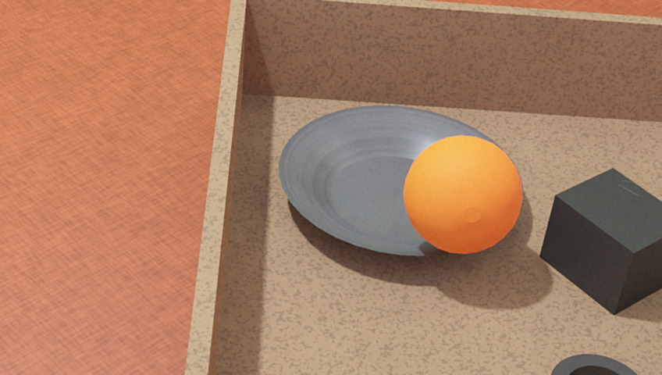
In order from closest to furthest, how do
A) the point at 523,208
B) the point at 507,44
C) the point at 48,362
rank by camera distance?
1. the point at 48,362
2. the point at 523,208
3. the point at 507,44

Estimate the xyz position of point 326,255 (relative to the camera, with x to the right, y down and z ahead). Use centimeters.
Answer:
(-0.2, 3.7, 64.1)

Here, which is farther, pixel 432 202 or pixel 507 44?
pixel 507 44

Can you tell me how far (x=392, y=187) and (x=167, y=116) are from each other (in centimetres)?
15.4

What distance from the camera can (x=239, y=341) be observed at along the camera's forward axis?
584 millimetres

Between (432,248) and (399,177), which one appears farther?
(399,177)

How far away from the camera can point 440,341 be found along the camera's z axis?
1.956ft

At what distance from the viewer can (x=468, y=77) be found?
0.752m

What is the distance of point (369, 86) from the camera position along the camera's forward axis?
75.5 cm

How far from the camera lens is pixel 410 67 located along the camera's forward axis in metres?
0.747

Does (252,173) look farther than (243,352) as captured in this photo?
Yes

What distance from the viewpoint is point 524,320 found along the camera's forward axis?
2.013 ft

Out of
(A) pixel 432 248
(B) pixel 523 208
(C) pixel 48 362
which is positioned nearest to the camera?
(C) pixel 48 362

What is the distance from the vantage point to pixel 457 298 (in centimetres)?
62.2

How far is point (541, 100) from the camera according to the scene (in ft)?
2.503

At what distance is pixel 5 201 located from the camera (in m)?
0.658

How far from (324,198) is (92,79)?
0.632ft

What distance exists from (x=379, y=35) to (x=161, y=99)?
0.145 m

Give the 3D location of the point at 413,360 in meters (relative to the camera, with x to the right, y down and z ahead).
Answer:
(0.041, 0.086, 0.584)

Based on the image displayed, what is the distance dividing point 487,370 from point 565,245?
9.3cm

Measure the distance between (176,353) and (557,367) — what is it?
18.5cm

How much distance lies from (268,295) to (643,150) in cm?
27.9

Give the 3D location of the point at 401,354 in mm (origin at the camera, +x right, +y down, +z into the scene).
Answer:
(35, 83, 587)
